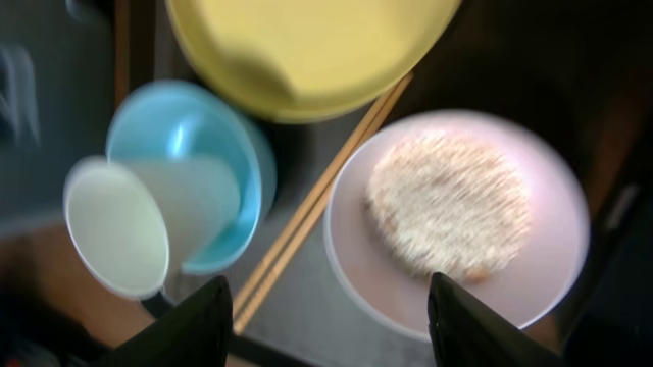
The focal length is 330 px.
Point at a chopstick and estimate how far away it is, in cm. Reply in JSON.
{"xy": [313, 204], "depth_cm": 23.3}
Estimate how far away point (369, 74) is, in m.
0.192
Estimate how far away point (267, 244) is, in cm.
25.3
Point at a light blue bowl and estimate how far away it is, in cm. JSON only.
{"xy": [173, 123], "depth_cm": 23.6}
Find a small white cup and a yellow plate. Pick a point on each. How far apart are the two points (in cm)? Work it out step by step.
Small white cup: pixel (148, 227), depth ~ 19.6 cm
Yellow plate: pixel (300, 57), depth ~ 21.0 cm
Offset in the image plane ~ 13.9 cm
Depth offset = 21.0 - 19.6 = 1.4 cm
Straight-line distance = sqrt(offset in the image plane**2 + depth offset**2) = sqrt(13.9**2 + 1.4**2) = 14.0 cm
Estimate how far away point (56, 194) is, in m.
0.254
